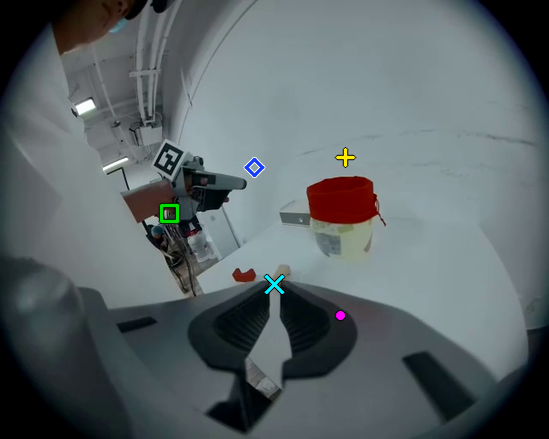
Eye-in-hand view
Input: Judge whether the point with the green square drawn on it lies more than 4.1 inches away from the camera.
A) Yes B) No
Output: A)
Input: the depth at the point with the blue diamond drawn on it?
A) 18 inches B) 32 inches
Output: B)
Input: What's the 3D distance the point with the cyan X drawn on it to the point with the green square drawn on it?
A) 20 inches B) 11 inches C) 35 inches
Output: B)
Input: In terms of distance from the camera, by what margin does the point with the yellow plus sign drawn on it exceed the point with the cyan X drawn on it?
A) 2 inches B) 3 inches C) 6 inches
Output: C)
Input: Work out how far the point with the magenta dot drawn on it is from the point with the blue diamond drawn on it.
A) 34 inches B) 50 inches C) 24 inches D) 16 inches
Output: A)
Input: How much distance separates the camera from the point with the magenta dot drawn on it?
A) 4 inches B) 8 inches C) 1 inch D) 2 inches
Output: D)
